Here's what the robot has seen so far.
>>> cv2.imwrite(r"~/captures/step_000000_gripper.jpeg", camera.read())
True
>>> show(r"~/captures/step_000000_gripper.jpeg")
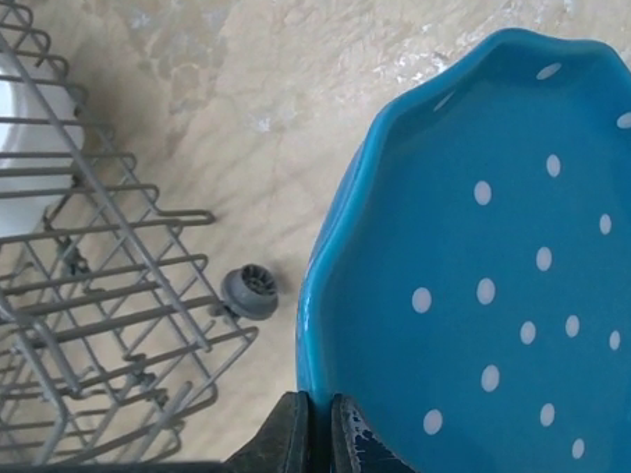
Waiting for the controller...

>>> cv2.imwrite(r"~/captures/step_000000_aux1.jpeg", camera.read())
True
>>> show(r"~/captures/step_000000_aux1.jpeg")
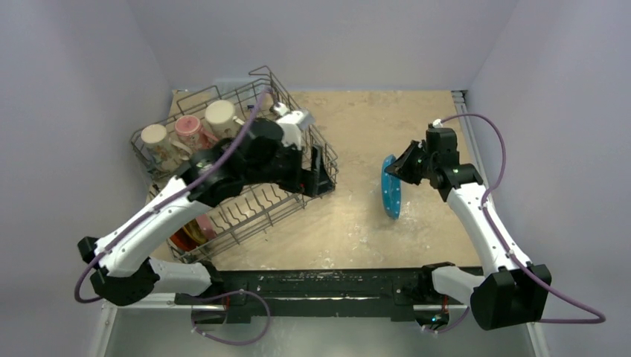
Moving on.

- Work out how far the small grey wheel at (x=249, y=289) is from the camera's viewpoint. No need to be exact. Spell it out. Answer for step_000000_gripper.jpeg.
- Thirty-five centimetres.
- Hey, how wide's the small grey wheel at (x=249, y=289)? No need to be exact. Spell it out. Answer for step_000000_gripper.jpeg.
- Three centimetres.
